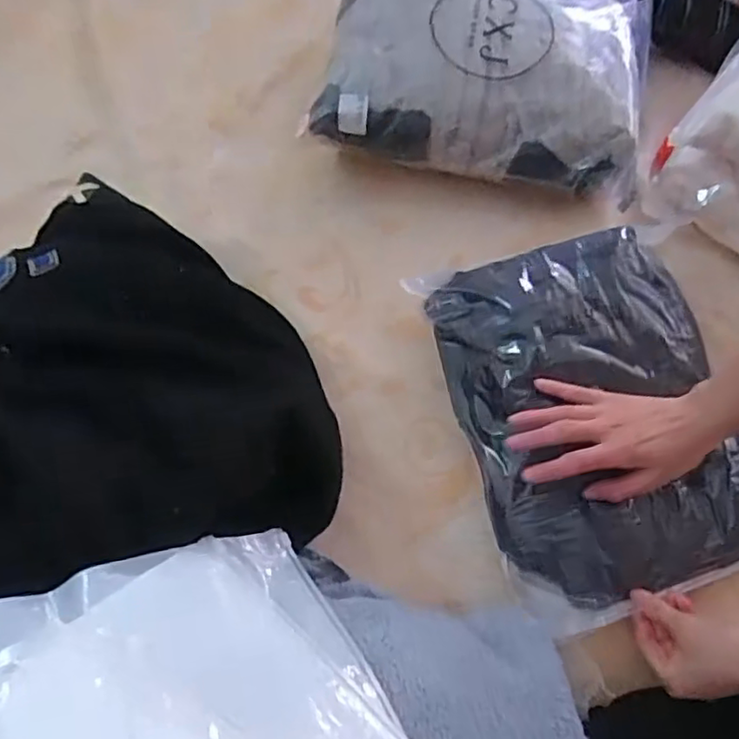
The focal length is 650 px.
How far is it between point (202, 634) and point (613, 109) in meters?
0.620

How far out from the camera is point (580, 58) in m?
0.711

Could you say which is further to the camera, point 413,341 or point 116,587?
point 413,341

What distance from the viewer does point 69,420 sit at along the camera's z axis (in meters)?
0.545

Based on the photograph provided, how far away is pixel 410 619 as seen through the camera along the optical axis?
1.577 feet

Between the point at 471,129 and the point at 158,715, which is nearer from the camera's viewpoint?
the point at 158,715

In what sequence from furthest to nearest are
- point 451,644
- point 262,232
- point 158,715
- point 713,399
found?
point 262,232
point 713,399
point 451,644
point 158,715

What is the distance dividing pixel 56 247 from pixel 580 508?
542 millimetres

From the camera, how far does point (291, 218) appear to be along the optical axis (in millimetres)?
756

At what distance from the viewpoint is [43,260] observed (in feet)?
2.030

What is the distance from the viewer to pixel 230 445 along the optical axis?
0.581 m

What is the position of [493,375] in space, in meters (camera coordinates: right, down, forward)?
(0.117, 0.007, 0.605)

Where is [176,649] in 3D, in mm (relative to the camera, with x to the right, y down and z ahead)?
(-125, 183, 411)

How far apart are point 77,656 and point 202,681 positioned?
0.079 meters

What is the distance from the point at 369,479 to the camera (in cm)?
62.3

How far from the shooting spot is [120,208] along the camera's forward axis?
669 mm

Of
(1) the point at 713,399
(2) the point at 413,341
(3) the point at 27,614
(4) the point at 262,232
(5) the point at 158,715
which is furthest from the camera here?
(4) the point at 262,232

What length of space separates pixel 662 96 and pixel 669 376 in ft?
1.399

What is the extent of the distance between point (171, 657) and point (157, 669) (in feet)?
0.037

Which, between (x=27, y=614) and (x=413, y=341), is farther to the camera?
(x=413, y=341)

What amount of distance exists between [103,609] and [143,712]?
8.3cm

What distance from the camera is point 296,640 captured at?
0.429 meters

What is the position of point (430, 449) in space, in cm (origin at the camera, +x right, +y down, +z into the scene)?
(6.0, 7.9, 62.1)
